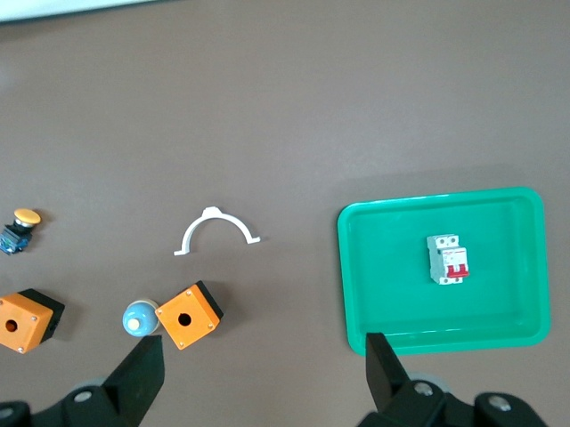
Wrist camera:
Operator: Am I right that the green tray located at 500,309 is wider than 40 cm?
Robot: no
